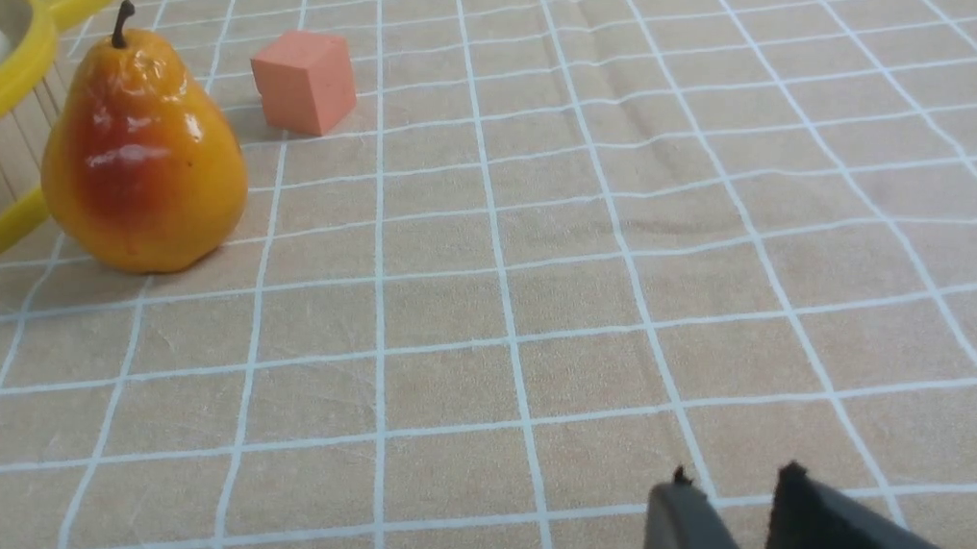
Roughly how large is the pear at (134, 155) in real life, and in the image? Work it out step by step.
Actual size ≈ 8.1 cm
Endpoints: (69, 87), (219, 245)
Size in pixels = √((219 − 69)² + (245 − 87)²) = 218 px
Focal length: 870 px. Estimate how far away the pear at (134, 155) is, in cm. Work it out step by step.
Depth = focal length × actual size / size in pixels = 870 × 8.1 / 218 = 32.3 cm
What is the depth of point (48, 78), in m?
0.412
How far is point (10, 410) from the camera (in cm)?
31.9
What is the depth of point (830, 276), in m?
0.318
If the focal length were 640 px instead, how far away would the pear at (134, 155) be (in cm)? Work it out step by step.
Depth = focal length × actual size / size in pixels = 640 × 8.1 / 218 = 23.8 cm
